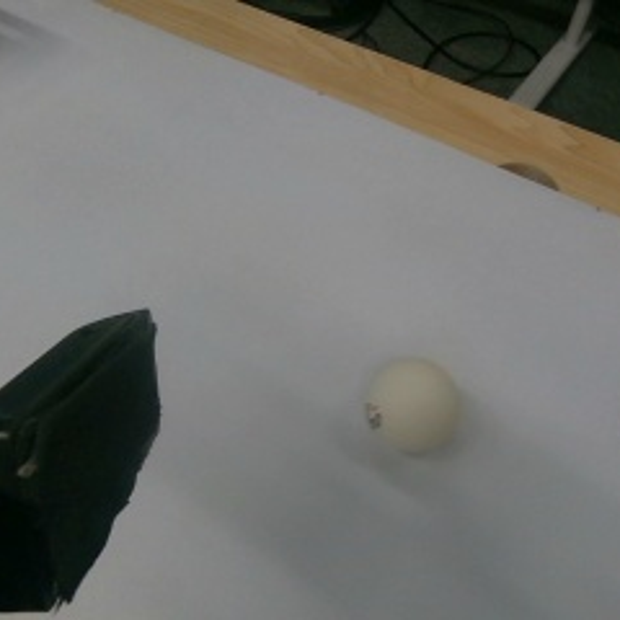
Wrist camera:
Give your best guess for how wide the cream-white ball is. No need to be exact. -> 39 mm
What's the camera depth reading for the cream-white ball? No need to be exact. -> 228 mm
